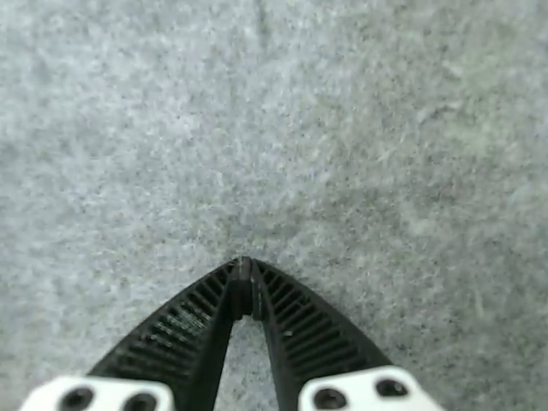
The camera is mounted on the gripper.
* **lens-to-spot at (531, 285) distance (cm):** 12.3
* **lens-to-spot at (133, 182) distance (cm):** 12.0
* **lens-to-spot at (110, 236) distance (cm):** 12.0
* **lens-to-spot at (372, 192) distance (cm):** 12.1
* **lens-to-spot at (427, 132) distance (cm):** 12.0
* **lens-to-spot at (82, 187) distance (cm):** 12.0
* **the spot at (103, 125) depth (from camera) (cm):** 11.9
